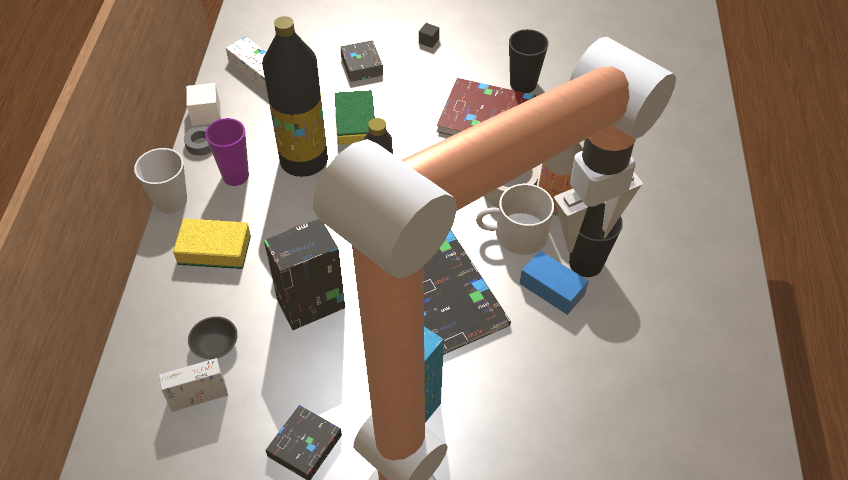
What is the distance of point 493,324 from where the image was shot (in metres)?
1.41

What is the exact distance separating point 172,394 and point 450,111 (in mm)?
737

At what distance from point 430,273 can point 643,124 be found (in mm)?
582

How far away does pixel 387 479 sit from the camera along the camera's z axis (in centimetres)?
111.6

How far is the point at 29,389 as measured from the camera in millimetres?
1445

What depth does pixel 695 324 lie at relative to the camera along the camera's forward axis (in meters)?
1.43

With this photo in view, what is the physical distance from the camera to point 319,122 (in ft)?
5.04

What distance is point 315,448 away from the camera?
1.27 m

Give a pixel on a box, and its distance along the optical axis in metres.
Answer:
(306, 273), 1.320 metres

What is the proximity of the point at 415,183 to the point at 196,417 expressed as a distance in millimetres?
776

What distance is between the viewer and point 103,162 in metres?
1.68

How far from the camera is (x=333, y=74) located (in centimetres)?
177.3

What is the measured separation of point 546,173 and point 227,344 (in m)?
0.59

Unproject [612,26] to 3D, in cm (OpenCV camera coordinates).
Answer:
(39.2, -44.4, 186.8)

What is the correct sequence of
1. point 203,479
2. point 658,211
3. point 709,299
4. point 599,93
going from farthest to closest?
point 658,211 > point 709,299 > point 203,479 > point 599,93

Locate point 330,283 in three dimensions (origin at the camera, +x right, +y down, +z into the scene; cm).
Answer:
(-14.3, 6.6, 136.9)

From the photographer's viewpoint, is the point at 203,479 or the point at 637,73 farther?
the point at 203,479

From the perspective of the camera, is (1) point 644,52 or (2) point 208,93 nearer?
(2) point 208,93
